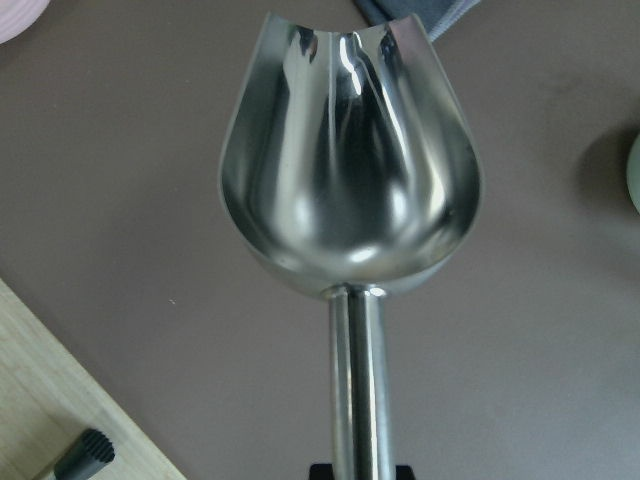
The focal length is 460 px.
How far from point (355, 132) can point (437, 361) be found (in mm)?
308

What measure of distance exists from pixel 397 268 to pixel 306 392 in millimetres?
295

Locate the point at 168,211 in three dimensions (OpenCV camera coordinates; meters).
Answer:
(-0.132, -0.023, 0.399)

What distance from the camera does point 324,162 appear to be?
0.516ft

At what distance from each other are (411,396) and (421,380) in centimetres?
1.7

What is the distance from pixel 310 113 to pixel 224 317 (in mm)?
273

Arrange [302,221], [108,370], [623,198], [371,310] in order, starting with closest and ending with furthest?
[371,310] → [302,221] → [108,370] → [623,198]

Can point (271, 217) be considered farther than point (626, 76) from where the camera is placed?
No

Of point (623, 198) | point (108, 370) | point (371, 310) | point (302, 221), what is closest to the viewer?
point (371, 310)

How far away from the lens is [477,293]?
1.380 feet

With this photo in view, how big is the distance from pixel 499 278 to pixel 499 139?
12.8 centimetres

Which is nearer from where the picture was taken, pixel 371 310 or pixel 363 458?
pixel 363 458

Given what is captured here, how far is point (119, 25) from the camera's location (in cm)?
40.0

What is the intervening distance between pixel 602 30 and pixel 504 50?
10.0 cm

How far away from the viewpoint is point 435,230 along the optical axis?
150 millimetres

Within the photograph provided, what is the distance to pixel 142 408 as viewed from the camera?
394 millimetres

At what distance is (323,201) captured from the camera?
5.95 inches

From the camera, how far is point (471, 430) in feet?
1.368

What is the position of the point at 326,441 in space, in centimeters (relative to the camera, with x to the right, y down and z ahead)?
(0.5, 17.8, 40.6)

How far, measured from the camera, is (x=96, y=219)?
1.294ft

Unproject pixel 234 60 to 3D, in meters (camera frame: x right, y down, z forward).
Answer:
(-0.076, -0.157, 0.408)

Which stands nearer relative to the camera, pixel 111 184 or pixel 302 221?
pixel 302 221

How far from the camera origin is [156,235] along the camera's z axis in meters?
0.398
